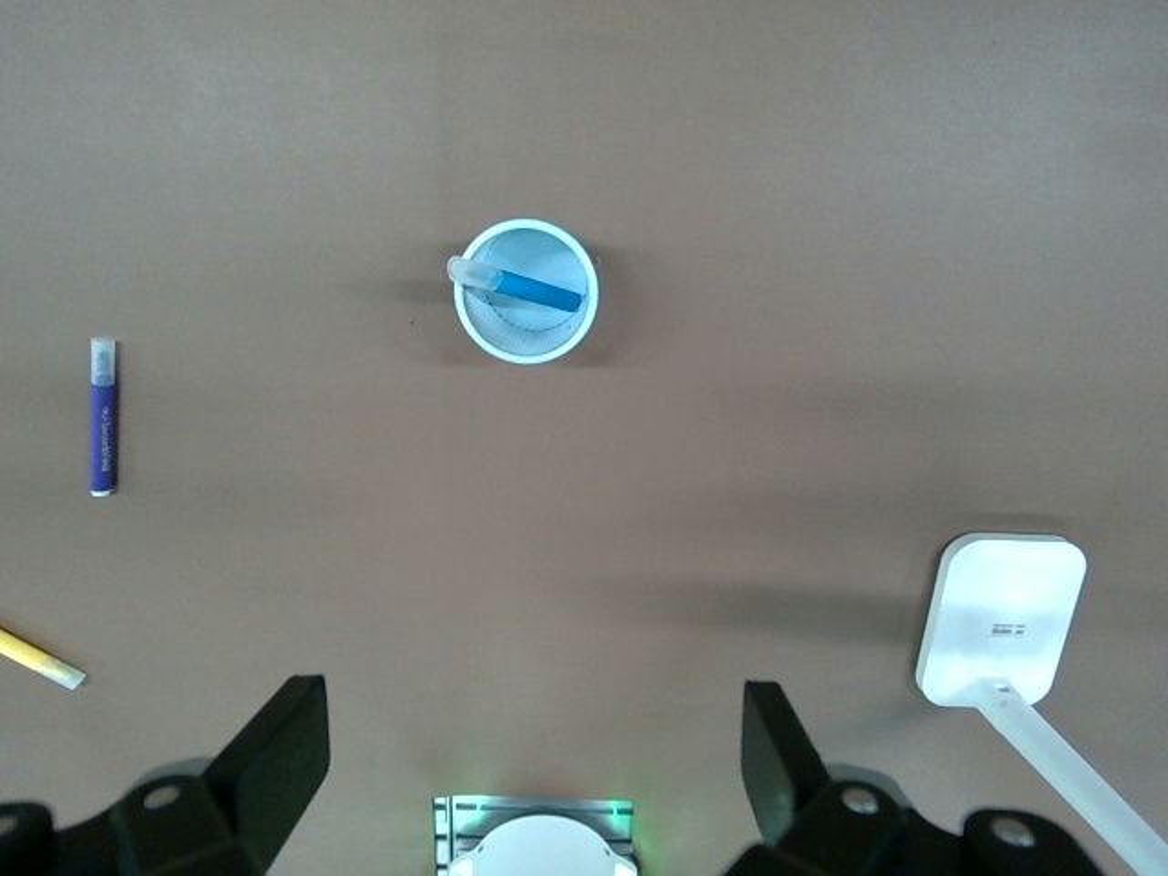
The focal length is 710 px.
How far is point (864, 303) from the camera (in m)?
0.540
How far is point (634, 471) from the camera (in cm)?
58.2
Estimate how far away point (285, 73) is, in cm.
49.0
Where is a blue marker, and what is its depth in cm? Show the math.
Location: (103, 347)
Endpoints: (103, 338), (103, 495)
Apparent size = 495 − 338 = 157 px
Real size ≈ 13.0 cm
Depth = focal length × real size ÷ apparent size = 710 × 13.0 ÷ 157 = 58.8 cm
